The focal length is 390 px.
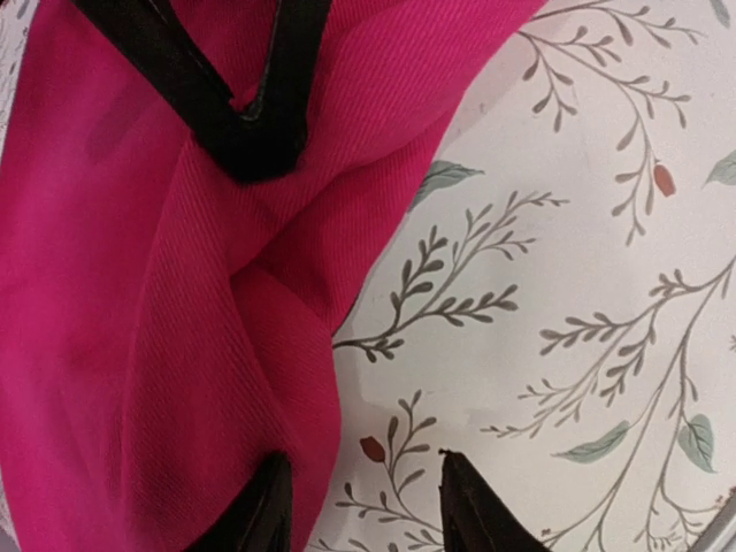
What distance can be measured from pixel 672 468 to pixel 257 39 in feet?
0.672

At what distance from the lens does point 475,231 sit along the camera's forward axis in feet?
0.372

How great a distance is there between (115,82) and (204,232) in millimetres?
93

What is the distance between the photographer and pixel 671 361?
100mm

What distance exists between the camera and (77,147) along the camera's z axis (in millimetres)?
124

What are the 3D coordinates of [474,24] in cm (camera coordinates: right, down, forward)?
(2.7, -6.1, 8.2)

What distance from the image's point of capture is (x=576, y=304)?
10.8 centimetres

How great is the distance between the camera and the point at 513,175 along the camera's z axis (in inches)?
4.28

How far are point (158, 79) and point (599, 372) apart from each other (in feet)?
0.472

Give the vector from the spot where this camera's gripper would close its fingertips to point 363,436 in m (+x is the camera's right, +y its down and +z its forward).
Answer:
(-0.001, 0.006, 0.035)

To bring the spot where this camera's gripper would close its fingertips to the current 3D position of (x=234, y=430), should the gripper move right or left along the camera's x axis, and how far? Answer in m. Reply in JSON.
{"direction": "left", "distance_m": 0.034}

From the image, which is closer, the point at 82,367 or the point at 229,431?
the point at 229,431

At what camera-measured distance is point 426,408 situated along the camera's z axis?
122 mm

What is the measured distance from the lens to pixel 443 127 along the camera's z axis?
0.358 feet

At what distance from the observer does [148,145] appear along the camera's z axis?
0.372 ft

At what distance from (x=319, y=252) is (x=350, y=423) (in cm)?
6.1

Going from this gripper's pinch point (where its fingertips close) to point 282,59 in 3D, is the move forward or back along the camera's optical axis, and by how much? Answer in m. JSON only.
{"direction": "back", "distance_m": 0.020}

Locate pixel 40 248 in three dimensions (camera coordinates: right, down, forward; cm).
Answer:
(-14.6, -1.0, 13.5)

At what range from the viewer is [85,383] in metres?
0.127

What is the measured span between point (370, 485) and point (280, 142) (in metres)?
0.120

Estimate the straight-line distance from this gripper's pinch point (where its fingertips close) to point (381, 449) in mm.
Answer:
36

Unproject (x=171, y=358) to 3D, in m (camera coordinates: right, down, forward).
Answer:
(-0.047, 0.021, 0.086)

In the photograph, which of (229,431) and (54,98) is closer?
(229,431)

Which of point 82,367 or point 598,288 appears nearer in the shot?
point 598,288

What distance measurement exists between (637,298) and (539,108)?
6.6cm
